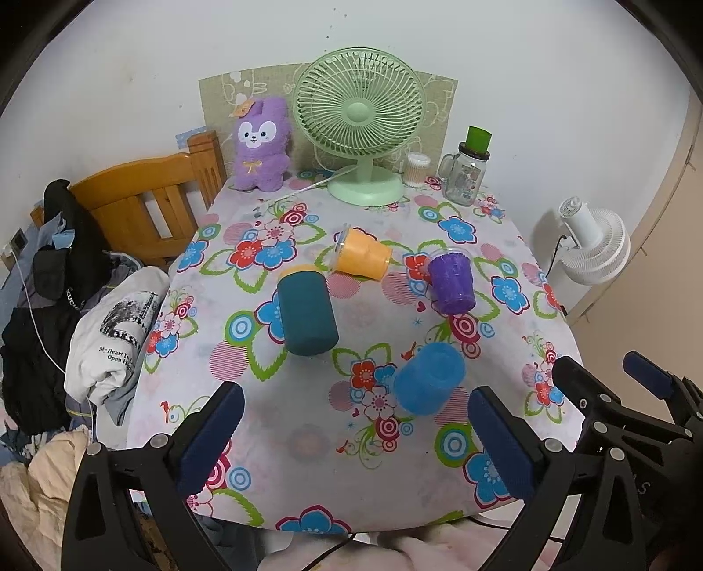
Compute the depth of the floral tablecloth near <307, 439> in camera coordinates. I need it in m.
It's roughly 0.275 m from the lens.
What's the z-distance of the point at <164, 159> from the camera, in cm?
I'd estimate 49.0 cm.
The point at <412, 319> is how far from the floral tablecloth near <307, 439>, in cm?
Roughly 21.4 cm in a straight line.
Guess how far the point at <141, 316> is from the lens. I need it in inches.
18.1 in, roughly.
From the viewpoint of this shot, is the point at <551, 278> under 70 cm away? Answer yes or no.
No
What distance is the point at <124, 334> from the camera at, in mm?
The point at <124, 334> sits about 402 mm away.
